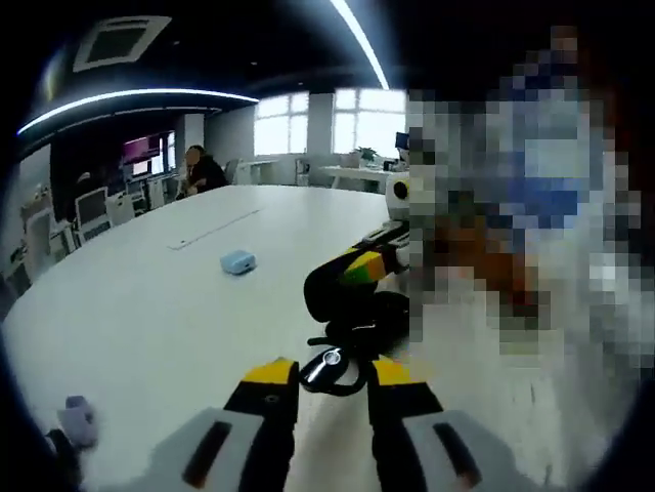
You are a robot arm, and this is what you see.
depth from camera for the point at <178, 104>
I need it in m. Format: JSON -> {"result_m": 3.053}
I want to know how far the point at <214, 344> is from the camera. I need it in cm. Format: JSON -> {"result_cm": 18.8}
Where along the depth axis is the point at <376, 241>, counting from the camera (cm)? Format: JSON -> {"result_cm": 25.3}
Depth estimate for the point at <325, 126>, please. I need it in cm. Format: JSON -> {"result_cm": 394.1}
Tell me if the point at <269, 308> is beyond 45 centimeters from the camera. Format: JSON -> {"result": false}
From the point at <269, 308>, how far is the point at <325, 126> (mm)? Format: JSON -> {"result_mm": 4673}
